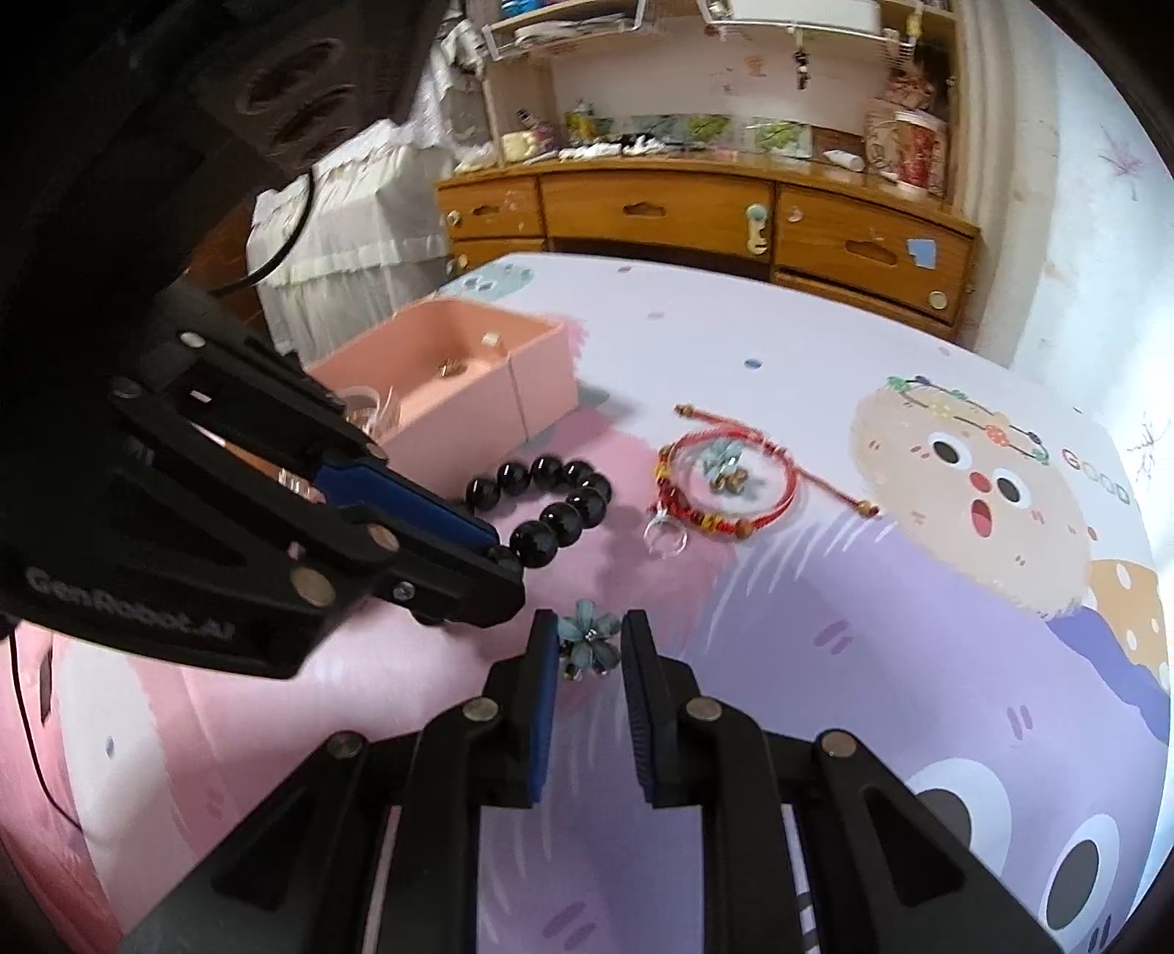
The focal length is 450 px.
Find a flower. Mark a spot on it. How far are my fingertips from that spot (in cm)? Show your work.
Where the fingertips would meet: at (592, 629), depth ~ 12.9 cm
Flower: at (585, 634), depth ~ 12.1 cm
Ahead = object depth - fingertip depth = 12.1 - 12.9 = -0.8 cm
Right of the fingertips ~ -0.2 cm
Down from the fingertips ~ -0.1 cm
Total distance = sqrt(ahead**2 + right**2 + down**2) = sqrt((-0.8)**2 + (-0.2)**2 + (-0.1)**2) = 0.8 cm
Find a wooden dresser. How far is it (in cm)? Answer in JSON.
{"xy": [808, 227], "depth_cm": 56.2}
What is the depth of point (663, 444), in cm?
21.3
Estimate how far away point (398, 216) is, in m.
0.96
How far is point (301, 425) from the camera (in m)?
0.10
